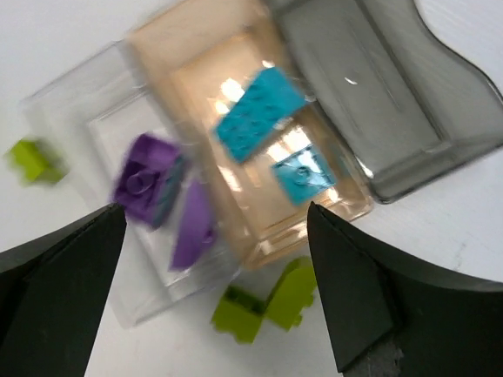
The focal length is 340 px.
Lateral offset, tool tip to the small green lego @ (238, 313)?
0.5 inches right

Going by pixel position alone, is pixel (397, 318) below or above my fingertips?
below

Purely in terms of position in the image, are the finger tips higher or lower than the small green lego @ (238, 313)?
higher

